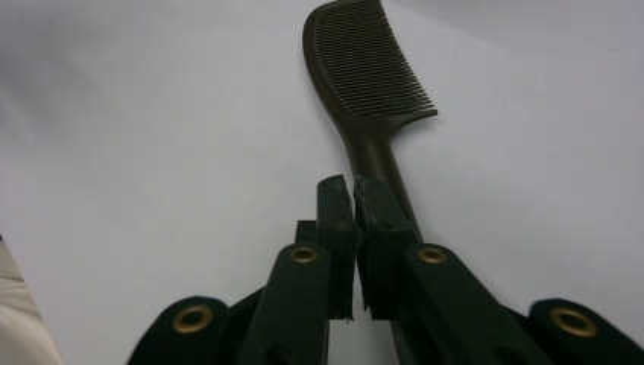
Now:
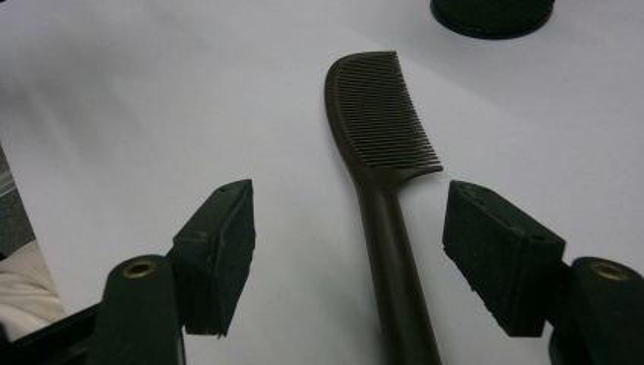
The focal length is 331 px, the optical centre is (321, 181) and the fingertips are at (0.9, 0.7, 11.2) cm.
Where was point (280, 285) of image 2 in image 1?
[267, 251]
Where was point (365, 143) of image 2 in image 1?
[350, 92]
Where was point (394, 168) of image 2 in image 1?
[383, 115]
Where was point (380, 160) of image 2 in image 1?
[368, 108]
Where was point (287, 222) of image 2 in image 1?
[272, 185]
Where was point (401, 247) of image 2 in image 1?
[398, 196]
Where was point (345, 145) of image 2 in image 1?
[329, 96]
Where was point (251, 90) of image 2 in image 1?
[224, 49]
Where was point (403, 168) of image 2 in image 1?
[394, 114]
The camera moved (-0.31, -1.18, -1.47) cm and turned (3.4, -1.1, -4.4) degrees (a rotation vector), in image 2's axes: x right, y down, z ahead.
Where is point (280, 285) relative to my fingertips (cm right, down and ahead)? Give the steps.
In image 1: (267, 251)
Lens distortion: small
Without the rotation = (267, 251) rotated by (-3.4, 1.1, 4.4) degrees = (267, 267)
Disparity in y = 267 - 285 = -18 px
Pixels from centre = 267 - 181 = 86 px
Depth = (focal length * move down - pixels from centre * move ahead) / disparity = (331 * (-1.18) - 86 * (-1.47)) / (-18) = (-390.58 - (-126.42)) / (-18) = -264.16 / (-18) = 14.7 cm
Right of the camera = (x - centre x) * depth / focal length = (280 - 321) * 14.7 / 331 = -1.8 cm
Down from the camera = (y - centre y) * depth / focal length = (285 - 181) * 14.7 / 331 = 4.6 cm
Offset = (right, down, depth) - fingertips = (-1.8, 4.6, 14.7) - (0.9, 0.7, 11.2) = (-2.7, 3.9, 3.5) cm
Between the fingers? no
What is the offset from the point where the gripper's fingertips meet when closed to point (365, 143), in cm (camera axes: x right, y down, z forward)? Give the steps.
In image 1: (350, 92)
Lens distortion: small
Without the rotation = (350, 92) rotated by (-3.4, 1.1, 4.4) degrees = (362, 115)
Disparity in y = 115 - 143 = -28 px
Pixels from centre = 115 - 181 = -66 px
Depth = (focal length * move down - pixels from centre * move ahead) / disparity = (331 * (-1.18) - (-66) * (-1.47)) / (-28) = (-390.58 - 97.02) / (-28) = -487.6 / (-28) = 17.4 cm
Right of the camera = (x - centre x) * depth / focal length = (365 - 321) * 17.4 / 331 = 2.3 cm
Down from the camera = (y - centre y) * depth / focal length = (143 - 181) * 17.4 / 331 = -2.0 cm
Offset = (right, down, depth) - fingertips = (2.3, -2.0, 17.4) - (0.9, 0.7, 11.2) = (1.4, -2.7, 6.2) cm
Between the fingers? no
